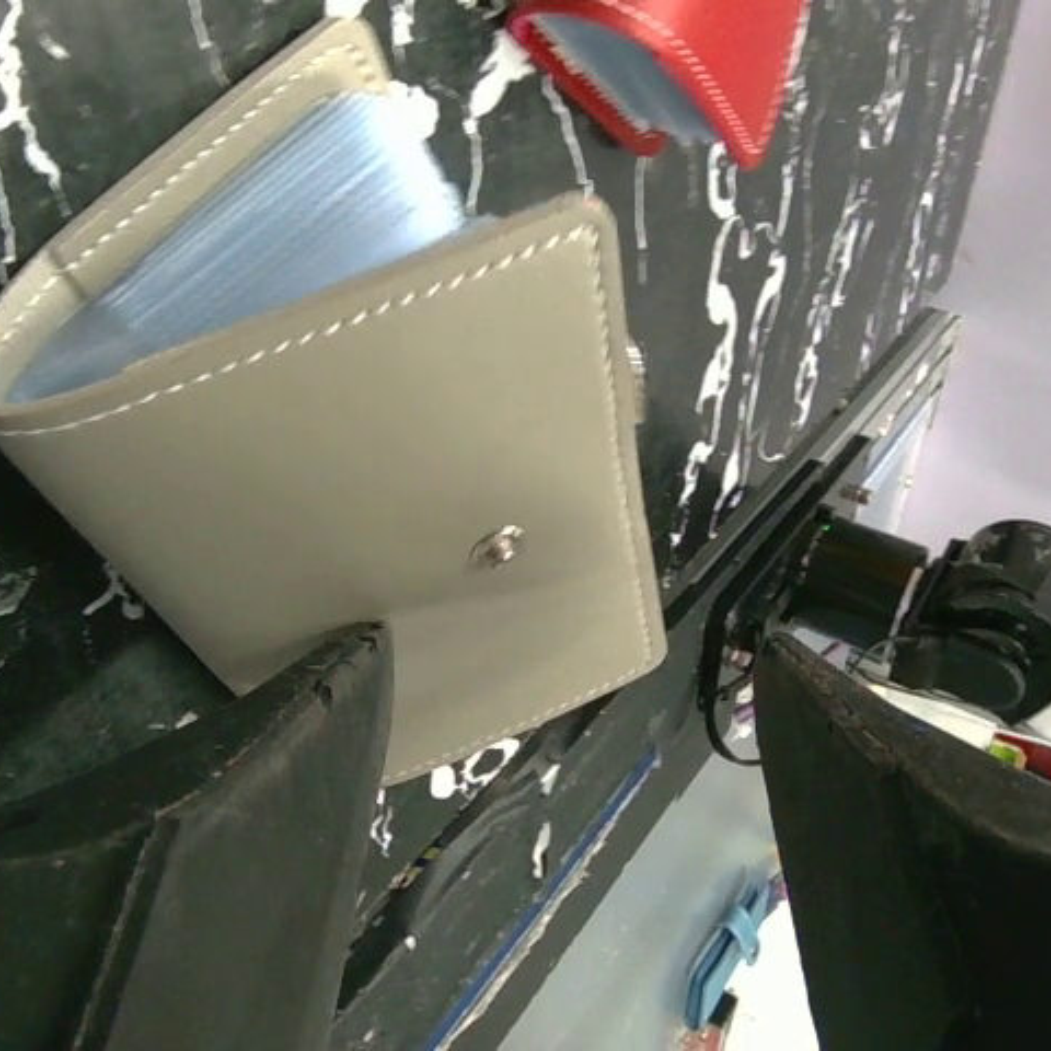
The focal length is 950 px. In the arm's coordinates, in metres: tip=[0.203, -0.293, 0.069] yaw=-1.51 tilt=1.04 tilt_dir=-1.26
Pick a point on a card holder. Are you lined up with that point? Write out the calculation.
Card holder: at (294, 371)
Spot straight below the gripper: (523, 628)
Error right in the image ≈ -0.025 m
Error up in the image ≈ 0.054 m
Image right, in the arm's axes = (cos(yaw), sin(yaw)) = (cos(-1.51), sin(-1.51)) = (0.061, -0.998)
Image up, in the arm's axes = (-sin(yaw), cos(yaw)) = (0.998, 0.061)
Move = error right × image right + error up × image up = -0.025 × (0.061, -0.998) + 0.054 × (0.998, 0.061) = (0.052, 0.028) m
Goal = tip + move = (0.203, -0.293) + (0.052, 0.028) = (0.255, -0.265) m
Length of the move = √(0.052² + 0.028²) = 0.059 m
Lined up (within 0.02 m)? 0.059 ≥ 0.02, so no
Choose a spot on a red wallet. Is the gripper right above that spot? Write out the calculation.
Red wallet: at (673, 66)
Spot straight below the gripper: (523, 628)
Error right in the image ≈ 0.071 m
Error up in the image ≈ 0.069 m
Image right, in the arm's axes = (cos(yaw), sin(yaw)) = (cos(-1.51), sin(-1.51)) = (0.061, -0.998)
Image up, in the arm's axes = (-sin(yaw), cos(yaw)) = (0.998, 0.061)
Move = error right × image right + error up × image up = 0.071 × (0.061, -0.998) + 0.069 × (0.998, 0.061) = (0.073, -0.067) m
Goal = tip + move = (0.203, -0.293) + (0.073, -0.067) = (0.276, -0.360) m
Length of the move = √(0.073² + (-0.067)²) = 0.099 m
Lined up (within 0.02 m)? 0.099 ≥ 0.02, so no
